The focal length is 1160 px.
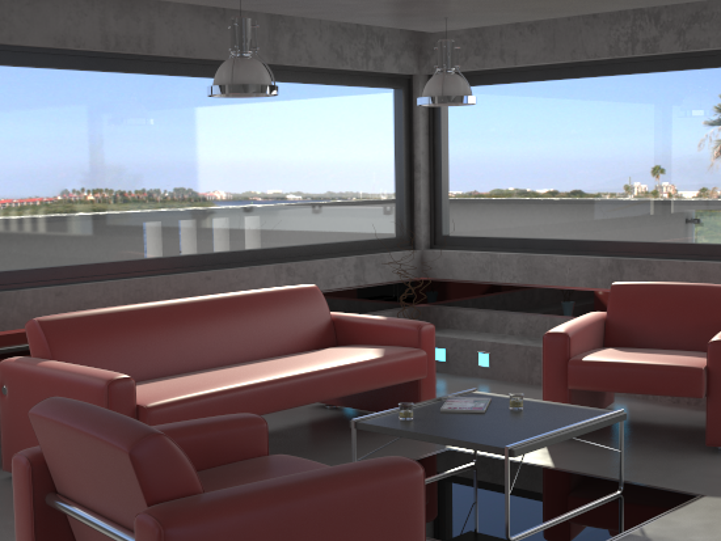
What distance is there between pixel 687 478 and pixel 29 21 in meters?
4.68

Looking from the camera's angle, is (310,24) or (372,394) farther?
(310,24)

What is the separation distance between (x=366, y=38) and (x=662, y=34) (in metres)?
2.35

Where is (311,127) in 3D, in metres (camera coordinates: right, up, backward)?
(-0.39, 1.12, -9.17)

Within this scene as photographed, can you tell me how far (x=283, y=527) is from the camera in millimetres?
3621

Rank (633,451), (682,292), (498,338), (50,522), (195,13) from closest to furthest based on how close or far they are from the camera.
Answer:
1. (50,522)
2. (633,451)
3. (682,292)
4. (195,13)
5. (498,338)

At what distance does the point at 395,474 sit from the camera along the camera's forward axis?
3913 mm

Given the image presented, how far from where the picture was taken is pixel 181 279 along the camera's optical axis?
318 inches

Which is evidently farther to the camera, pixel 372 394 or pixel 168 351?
pixel 372 394

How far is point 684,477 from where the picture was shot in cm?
618

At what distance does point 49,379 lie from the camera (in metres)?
6.02

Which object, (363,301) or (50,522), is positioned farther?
(363,301)

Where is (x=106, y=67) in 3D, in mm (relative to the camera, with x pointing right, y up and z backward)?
(-1665, 1333, -7666)

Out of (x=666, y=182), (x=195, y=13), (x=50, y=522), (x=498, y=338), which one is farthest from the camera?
(x=498, y=338)

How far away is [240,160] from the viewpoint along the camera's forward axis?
8635mm

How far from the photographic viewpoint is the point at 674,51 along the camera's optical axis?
27.3 ft

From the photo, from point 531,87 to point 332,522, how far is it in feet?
20.5

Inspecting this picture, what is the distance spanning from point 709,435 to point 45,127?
448cm

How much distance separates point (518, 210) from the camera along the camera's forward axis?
9.55m

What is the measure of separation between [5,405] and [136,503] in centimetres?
299

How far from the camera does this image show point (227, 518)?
3.50 m

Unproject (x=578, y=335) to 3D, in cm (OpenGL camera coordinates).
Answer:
(135, -41, -717)

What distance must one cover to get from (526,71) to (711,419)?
369 cm
